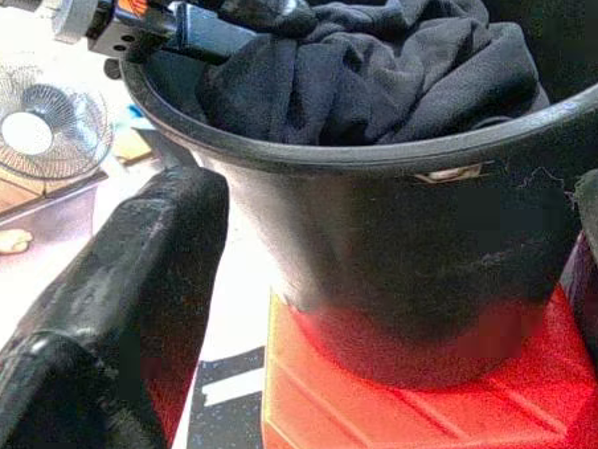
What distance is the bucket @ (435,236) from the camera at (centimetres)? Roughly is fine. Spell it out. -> Twenty-five centimetres.
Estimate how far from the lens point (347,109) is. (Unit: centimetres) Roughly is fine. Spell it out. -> Twenty-nine centimetres.
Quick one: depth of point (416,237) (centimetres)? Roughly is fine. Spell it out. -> Twenty-five centimetres.
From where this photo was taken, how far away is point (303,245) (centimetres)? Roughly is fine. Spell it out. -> Twenty-nine centimetres.
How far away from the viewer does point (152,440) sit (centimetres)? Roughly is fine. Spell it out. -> Seven centimetres.
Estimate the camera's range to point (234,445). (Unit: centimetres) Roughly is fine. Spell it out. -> Ninety-seven centimetres.
